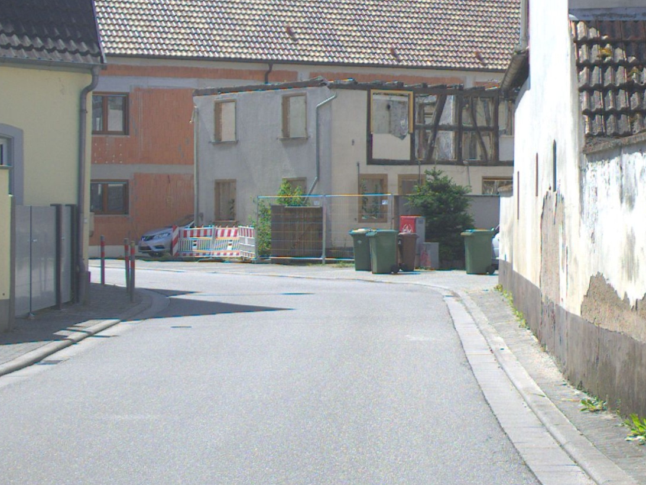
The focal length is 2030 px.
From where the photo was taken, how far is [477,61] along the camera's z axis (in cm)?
7563

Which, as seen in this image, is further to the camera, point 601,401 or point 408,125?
point 408,125

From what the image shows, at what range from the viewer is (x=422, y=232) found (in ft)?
169

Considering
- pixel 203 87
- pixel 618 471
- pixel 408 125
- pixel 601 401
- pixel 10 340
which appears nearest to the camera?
pixel 618 471

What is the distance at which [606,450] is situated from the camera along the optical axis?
13.0m

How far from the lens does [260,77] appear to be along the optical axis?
72.1m

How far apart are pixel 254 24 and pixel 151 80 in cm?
494

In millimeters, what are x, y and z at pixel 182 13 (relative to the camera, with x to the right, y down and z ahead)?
(-5015, -8116, 72425)

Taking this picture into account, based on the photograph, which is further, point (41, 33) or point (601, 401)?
point (41, 33)

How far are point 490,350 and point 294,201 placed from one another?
37.1 m

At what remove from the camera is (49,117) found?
1281 inches

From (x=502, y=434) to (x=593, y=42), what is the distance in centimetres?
417

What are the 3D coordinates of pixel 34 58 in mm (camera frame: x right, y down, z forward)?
(-4525, -2872, 31984)

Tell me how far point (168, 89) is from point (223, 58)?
7.70ft

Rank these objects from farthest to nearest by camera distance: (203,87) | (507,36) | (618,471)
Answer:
(507,36) > (203,87) > (618,471)

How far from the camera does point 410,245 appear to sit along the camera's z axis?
5022 centimetres

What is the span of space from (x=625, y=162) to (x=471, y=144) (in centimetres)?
4829

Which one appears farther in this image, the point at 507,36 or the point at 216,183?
the point at 507,36

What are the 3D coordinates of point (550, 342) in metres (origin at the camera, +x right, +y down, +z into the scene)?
(2.55, 1.12, 22.66)

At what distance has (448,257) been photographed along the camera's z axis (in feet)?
172

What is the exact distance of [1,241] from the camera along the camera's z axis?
25.9 metres

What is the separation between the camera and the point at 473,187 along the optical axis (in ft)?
176

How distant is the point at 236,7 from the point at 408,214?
51.3 feet
